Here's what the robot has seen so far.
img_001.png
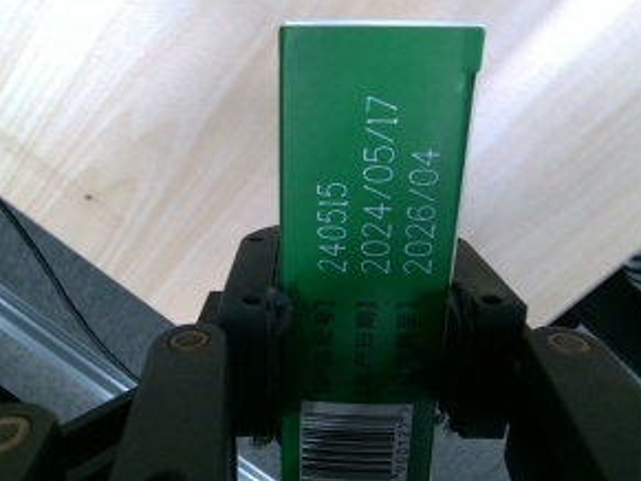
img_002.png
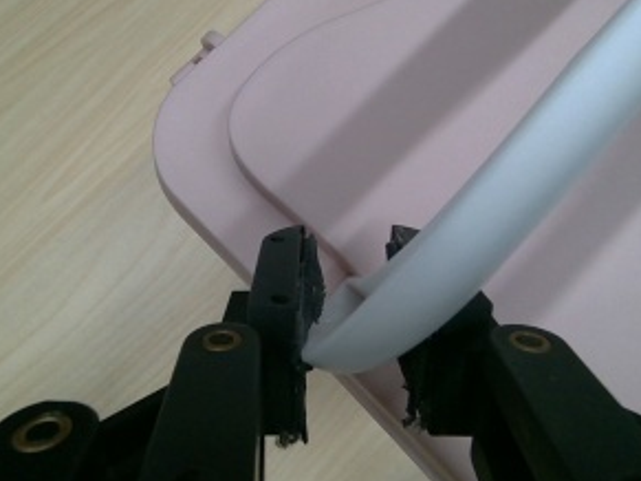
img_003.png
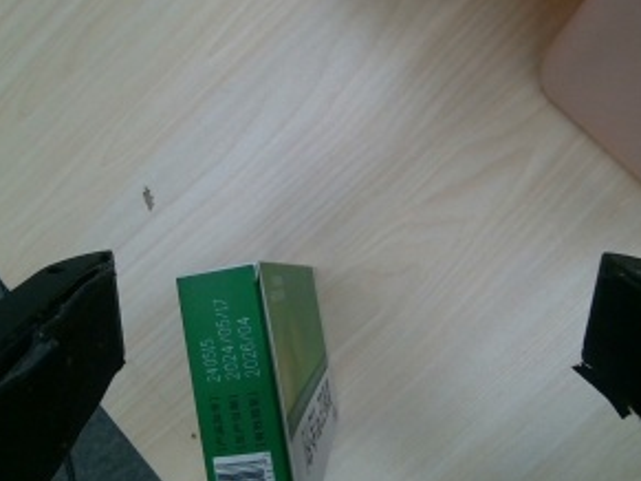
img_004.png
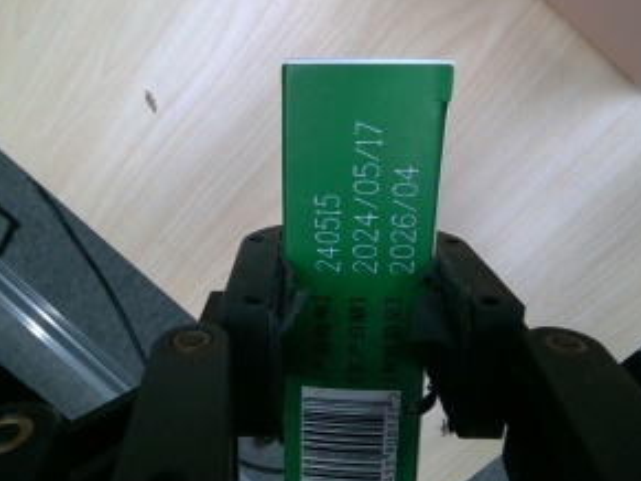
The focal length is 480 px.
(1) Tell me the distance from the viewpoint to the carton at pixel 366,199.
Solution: About 89 millimetres.
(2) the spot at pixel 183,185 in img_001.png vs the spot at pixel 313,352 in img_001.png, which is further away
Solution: The spot at pixel 183,185 in img_001.png.
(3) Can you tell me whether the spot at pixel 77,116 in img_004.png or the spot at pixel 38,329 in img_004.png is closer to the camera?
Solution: The spot at pixel 77,116 in img_004.png.
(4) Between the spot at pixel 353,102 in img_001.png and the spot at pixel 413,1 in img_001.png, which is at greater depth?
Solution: The spot at pixel 413,1 in img_001.png.
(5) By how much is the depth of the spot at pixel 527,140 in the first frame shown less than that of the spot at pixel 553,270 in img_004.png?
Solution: 92 millimetres.
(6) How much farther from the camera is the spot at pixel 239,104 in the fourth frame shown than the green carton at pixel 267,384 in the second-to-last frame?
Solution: 189 millimetres.
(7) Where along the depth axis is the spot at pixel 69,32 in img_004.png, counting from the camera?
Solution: About 341 millimetres.
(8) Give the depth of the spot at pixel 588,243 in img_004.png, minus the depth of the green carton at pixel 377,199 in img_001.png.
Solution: 257 millimetres.
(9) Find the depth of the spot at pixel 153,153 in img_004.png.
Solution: About 356 millimetres.
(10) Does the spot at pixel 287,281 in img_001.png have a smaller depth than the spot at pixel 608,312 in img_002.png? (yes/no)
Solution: Yes.
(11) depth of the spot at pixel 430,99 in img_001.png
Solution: About 71 millimetres.
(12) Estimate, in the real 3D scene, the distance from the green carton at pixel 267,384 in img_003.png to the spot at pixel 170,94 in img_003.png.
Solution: About 229 millimetres.
